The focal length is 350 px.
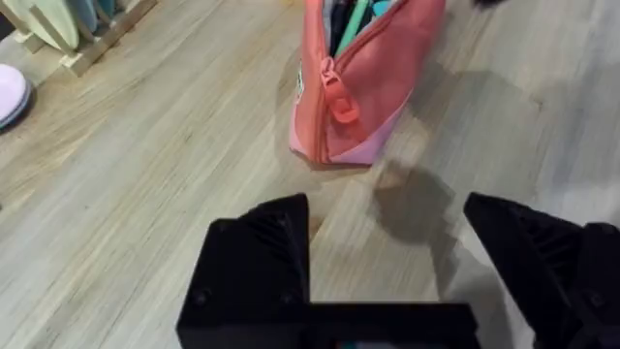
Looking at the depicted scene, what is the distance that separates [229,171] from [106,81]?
0.17m

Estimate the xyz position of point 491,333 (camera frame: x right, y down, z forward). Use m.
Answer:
(0.127, 0.107, 0.243)

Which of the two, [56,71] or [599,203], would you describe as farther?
[56,71]

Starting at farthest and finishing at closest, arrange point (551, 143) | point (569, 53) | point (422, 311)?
point (569, 53) → point (551, 143) → point (422, 311)

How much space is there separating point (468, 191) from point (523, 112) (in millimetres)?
102

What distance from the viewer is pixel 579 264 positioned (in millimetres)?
124

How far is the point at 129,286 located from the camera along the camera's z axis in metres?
0.27

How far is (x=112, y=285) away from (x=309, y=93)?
8.09 inches

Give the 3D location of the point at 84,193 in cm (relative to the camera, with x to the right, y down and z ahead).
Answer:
(-19.0, 1.3, 30.0)

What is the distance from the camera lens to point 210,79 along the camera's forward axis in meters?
0.35

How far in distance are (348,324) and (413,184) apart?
0.20 meters

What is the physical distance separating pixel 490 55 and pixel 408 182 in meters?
0.17

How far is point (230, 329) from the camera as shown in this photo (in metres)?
0.12

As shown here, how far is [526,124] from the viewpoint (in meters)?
0.32

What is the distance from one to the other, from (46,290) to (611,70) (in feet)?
1.75

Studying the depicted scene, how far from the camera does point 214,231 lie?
0.17 m

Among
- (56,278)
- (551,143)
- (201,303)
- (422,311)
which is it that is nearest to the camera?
(422,311)

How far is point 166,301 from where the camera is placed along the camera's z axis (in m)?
0.26

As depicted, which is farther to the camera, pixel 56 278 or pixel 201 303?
pixel 56 278

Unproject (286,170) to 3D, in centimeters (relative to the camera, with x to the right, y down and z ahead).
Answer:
(-1.8, -0.7, 30.5)

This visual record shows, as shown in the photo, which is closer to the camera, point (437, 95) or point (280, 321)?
point (280, 321)

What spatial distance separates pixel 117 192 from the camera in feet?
0.98

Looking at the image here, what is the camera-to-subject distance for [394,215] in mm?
284
